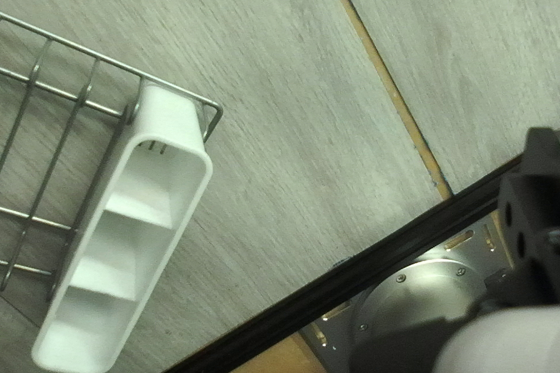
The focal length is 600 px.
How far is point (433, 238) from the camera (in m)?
0.509
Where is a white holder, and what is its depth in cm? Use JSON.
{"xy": [78, 340], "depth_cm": 35.5}
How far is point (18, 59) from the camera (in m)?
0.353
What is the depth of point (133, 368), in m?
0.480
